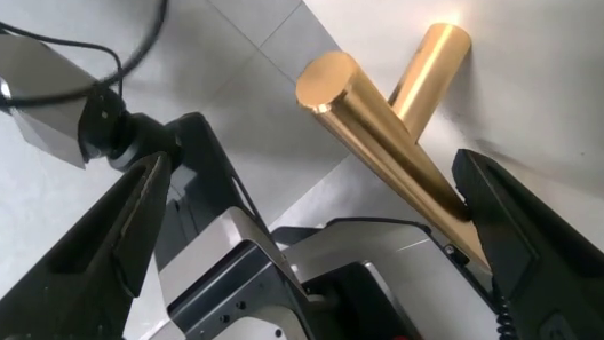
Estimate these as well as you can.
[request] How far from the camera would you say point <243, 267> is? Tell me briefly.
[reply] Around 0.441 metres.
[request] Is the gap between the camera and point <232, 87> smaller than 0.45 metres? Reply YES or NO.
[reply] NO
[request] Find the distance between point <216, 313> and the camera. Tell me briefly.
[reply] Approximately 0.441 metres.
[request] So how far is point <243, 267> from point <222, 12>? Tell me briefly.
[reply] Close to 0.439 metres.
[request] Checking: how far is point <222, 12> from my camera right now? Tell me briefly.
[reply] Maybe 0.637 metres.
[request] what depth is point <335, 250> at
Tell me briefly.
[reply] Around 0.648 metres.
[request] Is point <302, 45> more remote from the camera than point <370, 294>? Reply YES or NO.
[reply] YES
